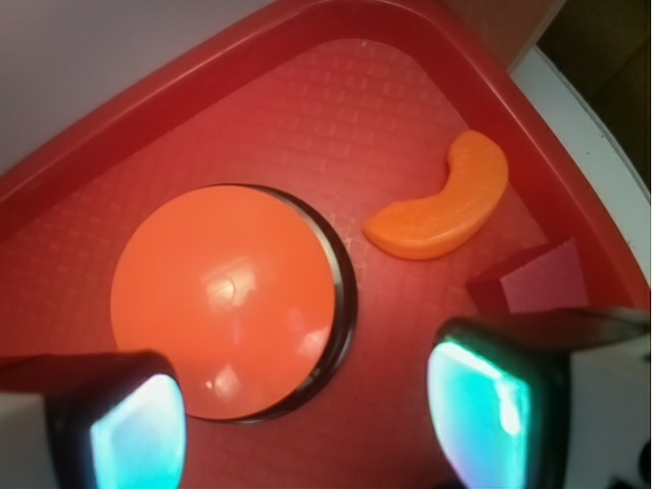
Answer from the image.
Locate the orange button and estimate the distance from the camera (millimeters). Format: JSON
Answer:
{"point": [225, 297], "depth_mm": 97}
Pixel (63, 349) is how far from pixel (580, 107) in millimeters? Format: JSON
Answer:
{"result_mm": 251}
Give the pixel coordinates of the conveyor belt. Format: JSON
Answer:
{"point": null}
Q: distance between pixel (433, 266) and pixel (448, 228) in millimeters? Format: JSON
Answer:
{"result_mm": 21}
